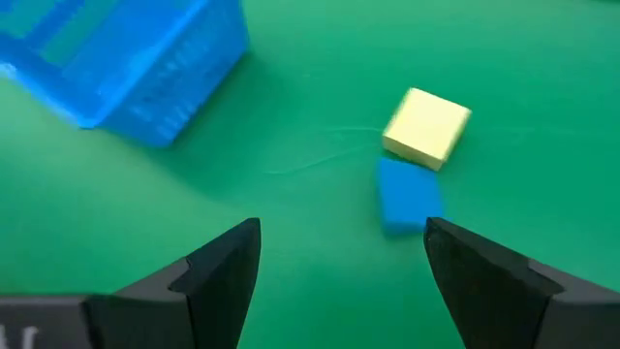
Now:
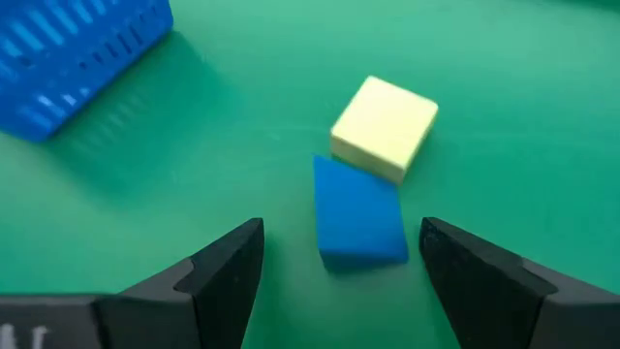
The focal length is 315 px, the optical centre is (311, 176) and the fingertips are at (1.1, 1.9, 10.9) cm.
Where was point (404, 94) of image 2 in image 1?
[441, 102]
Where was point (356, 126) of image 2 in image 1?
[404, 129]
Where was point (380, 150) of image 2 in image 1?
[422, 148]
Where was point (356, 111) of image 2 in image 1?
[403, 117]
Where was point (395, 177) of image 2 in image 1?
[435, 166]
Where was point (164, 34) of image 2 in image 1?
[241, 55]
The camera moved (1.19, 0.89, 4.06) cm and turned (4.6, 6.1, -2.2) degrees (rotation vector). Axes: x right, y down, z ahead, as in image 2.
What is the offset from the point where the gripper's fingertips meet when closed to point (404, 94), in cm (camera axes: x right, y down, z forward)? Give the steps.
Same point in image 1: (441, 102)
Lens distortion: small
Corrected for the turn = (441, 102) rotated by (-4.6, -6.1, 2.2) degrees = (404, 135)
Disparity in y = 135 - 94 = 41 px
Pixels from centre = 135 - 176 = -41 px
Depth = (focal length × move down - pixels from centre × move ahead) / disparity = (315 × 0.89 - (-41) × 4.06) / 41 = (280.35 - (-166.46)) / 41 = 446.81 / 41 = 10.9 cm
Right of the camera = (x - centre x) × depth / focal length = (404 - 311) × 10.9 / 315 = 3.2 cm
Down from the camera = (y - centre y) × depth / focal length = (94 - 176) × 10.9 / 315 = -2.8 cm
From the fingertips = (right, down, depth) - fingertips = (3.2, -2.8, 10.9) - (1.1, 1.9, 10.9) = (2.1, -4.7, 0.0) cm
Would closing now pinch that exact spot? no
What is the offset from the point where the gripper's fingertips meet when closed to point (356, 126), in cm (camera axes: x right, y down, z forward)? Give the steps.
Same point in image 1: (404, 129)
Lens distortion: small
Corrected for the turn = (404, 129) rotated by (-4.6, -6.1, 2.2) degrees = (369, 158)
Disparity in y = 158 - 126 = 32 px
Pixels from centre = 158 - 176 = -18 px
Depth = (focal length × move down - pixels from centre × move ahead) / disparity = (315 × 0.89 - (-18) × 4.06) / 32 = (280.35 - (-73.08)) / 32 = 353.43 / 32 = 11.0 cm
Right of the camera = (x - centre x) × depth / focal length = (356 - 311) × 11.0 / 315 = 1.6 cm
Down from the camera = (y - centre y) × depth / focal length = (126 - 176) × 11.0 / 315 = -1.7 cm
From the fingertips = (right, down, depth) - fingertips = (1.6, -1.7, 11.0) - (1.1, 1.9, 10.9) = (0.5, -3.6, 0.1) cm
Would closing now pinch that exact spot? no
